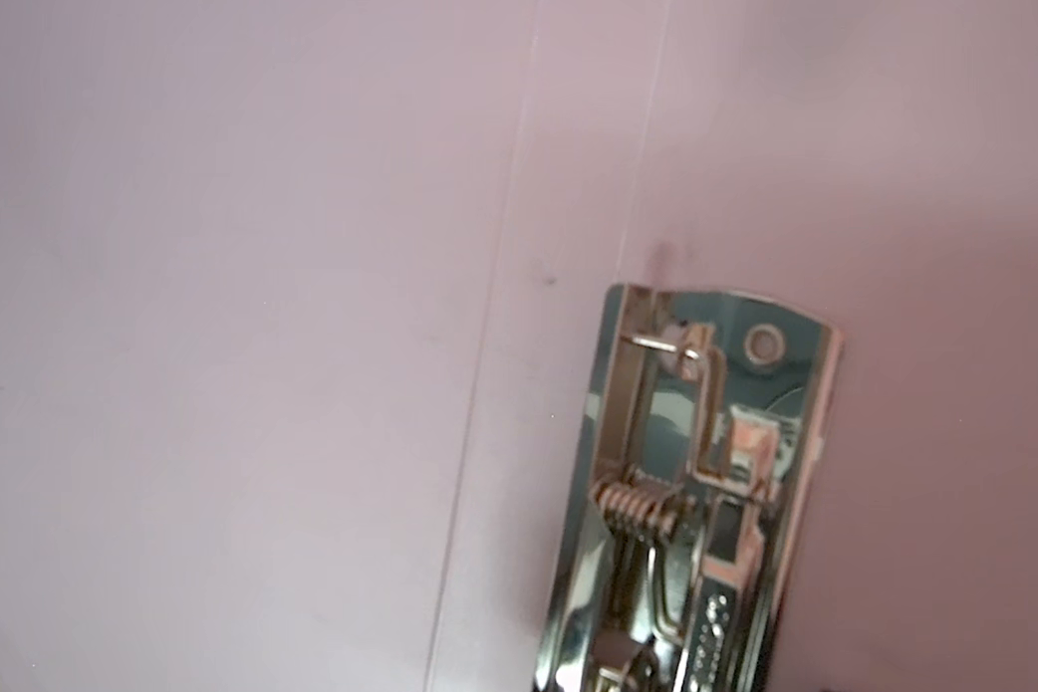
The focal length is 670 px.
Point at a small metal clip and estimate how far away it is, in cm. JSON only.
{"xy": [701, 437], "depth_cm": 9.7}
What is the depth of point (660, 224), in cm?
10.0
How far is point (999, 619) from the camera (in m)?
0.09
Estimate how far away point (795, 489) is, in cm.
9.3
